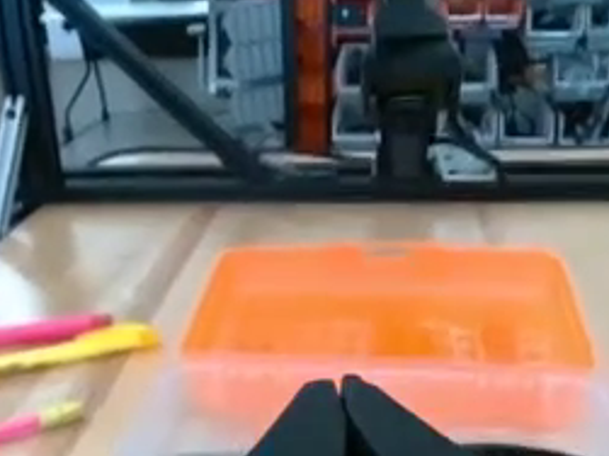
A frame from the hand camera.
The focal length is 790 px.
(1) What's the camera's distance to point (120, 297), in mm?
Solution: Approx. 565 millimetres
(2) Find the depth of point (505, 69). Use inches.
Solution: Approx. 94.1 inches
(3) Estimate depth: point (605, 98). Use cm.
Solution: Approx. 234.2 centimetres
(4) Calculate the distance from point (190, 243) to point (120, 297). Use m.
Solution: Approx. 0.111 metres
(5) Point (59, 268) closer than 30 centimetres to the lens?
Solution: No
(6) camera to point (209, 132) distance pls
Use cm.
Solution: Approx. 75.1 centimetres
